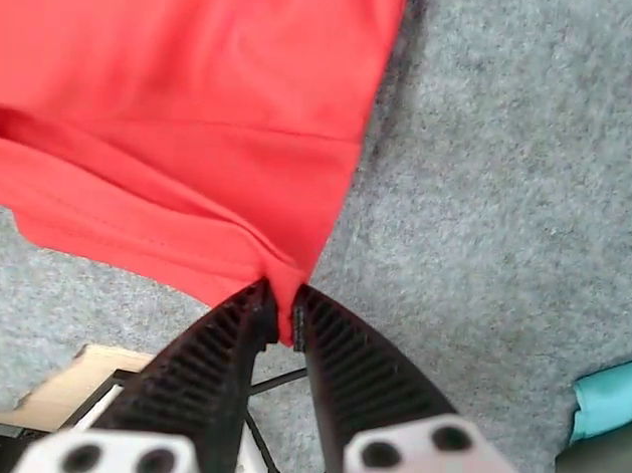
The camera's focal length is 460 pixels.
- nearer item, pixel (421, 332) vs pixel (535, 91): pixel (535, 91)
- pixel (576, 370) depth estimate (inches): 8.9
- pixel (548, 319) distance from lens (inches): 8.5
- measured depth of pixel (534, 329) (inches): 8.6
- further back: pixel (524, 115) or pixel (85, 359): pixel (85, 359)
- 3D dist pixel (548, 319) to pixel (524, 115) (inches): 3.8
